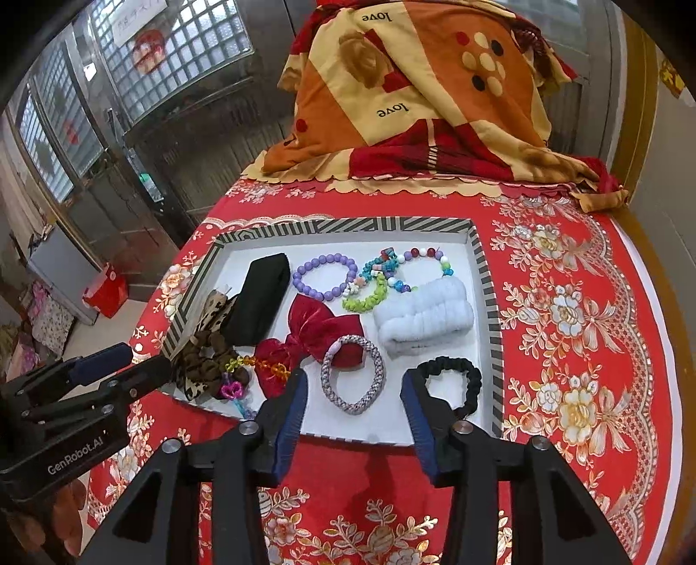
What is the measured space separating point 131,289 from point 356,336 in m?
2.465

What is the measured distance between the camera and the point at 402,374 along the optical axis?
0.221 m

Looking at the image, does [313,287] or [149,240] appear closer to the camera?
[313,287]

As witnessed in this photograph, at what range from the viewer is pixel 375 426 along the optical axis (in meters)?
0.201

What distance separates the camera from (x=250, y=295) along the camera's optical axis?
0.262 meters

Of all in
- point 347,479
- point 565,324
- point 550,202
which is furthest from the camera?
point 550,202

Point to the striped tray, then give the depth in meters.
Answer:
[487, 278], 0.222 meters

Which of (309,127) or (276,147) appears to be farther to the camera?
(276,147)

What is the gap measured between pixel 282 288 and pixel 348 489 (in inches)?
8.31

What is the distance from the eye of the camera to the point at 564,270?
24.6cm

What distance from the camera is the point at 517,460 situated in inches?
2.47

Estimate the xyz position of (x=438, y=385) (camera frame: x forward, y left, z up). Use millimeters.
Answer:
(209, -73, -64)

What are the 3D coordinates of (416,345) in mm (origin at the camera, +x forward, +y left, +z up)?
(222, -56, -32)

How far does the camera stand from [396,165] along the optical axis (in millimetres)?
391

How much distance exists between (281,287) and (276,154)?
1.205ft

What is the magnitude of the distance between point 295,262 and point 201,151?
0.794 m

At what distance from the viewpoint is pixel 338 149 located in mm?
429

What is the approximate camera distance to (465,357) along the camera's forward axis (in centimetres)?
21.7
